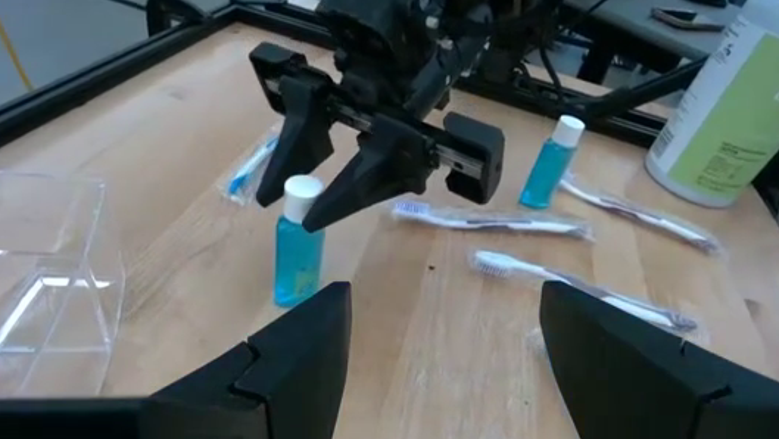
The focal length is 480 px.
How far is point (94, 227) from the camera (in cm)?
33.0
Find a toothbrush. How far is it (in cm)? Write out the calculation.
Location: (492, 262)
Edge pixels: (472, 257), (696, 325)
Size in the image = √((696 − 472)² + (325 − 257)²) = 234 px
True size ≈ 18.8 cm
Distance from the camera = focal length × true size ÷ size in the image = 480 × 18.8 ÷ 234 = 38.6 cm
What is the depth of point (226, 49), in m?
0.575
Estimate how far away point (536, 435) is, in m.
0.281
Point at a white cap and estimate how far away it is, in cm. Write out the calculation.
Location: (302, 186)
Edge pixels: (284, 215), (311, 176)
Size in the image = √((311 − 284)² + (215 − 176)²) = 47 px
True size ≈ 2.6 cm
Distance from the camera = focal length × true size ÷ size in the image = 480 × 2.6 ÷ 47 = 26.6 cm
